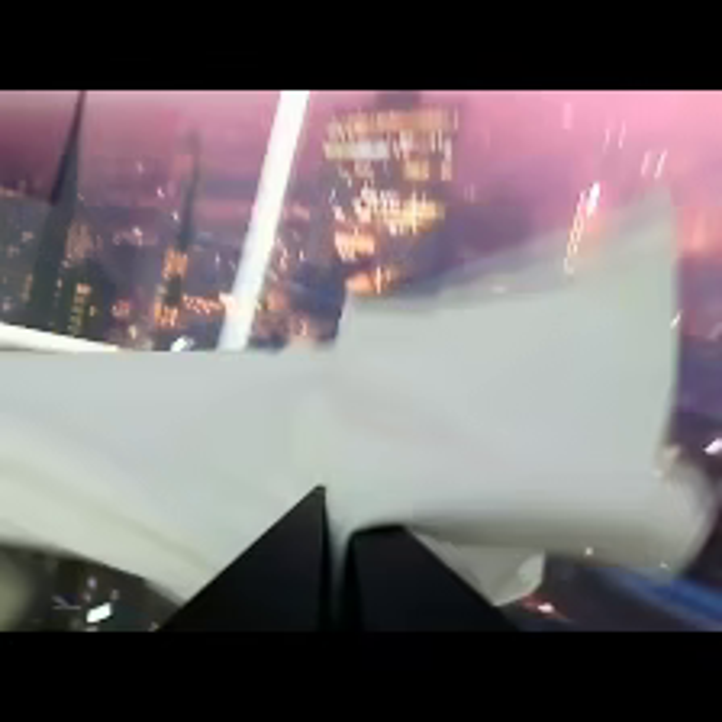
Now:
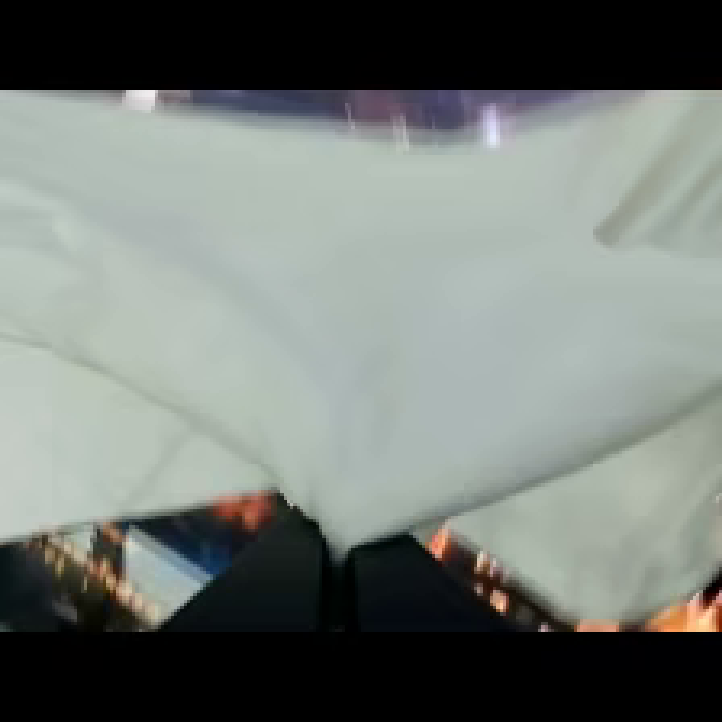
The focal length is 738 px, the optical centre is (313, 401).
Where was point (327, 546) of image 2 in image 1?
on the gripper
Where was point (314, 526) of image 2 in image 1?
on the gripper
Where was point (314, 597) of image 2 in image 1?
on the gripper
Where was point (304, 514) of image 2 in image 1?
on the gripper
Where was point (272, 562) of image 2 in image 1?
on the gripper
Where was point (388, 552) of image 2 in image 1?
on the gripper
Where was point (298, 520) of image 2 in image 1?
on the gripper
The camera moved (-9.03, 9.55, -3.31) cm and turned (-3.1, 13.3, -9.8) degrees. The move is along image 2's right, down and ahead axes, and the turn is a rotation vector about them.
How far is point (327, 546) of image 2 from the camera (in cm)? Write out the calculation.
In image 1: it moves with the camera, so can't triangulate
Depth by eye ≈ 13.8 cm
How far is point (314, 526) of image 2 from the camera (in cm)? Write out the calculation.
In image 1: it moves with the camera, so can't triangulate
Depth by eye ≈ 14.1 cm
